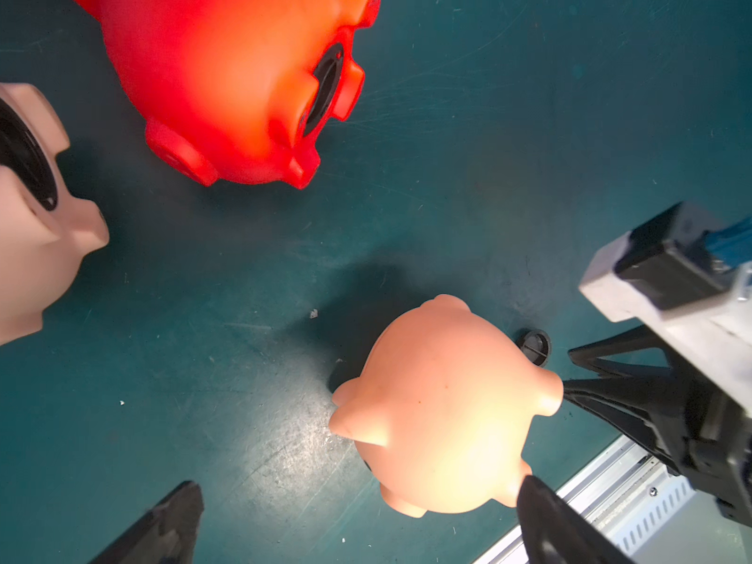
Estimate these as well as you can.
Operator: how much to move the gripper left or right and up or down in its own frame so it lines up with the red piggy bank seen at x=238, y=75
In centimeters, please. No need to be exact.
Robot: The in-plane displacement from the gripper axis to the red piggy bank seen at x=238, y=75 amounts to 5 centimeters to the left and 10 centimeters up.
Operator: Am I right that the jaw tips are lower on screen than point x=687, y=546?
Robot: No.
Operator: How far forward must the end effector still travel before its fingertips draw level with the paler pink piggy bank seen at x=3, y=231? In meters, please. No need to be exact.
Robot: That'd be 0.04 meters.
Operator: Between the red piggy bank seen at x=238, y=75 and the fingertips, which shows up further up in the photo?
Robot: In the photo, the red piggy bank seen at x=238, y=75 appears further up.
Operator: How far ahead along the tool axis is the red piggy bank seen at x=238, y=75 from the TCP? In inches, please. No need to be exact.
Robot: About 3 inches along the axis.
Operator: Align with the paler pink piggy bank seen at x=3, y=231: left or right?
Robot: The paler pink piggy bank seen at x=3, y=231? left.
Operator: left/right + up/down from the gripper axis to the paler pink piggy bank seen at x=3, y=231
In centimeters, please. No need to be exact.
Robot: The gripper should go 12 centimeters to the left and 6 centimeters up.
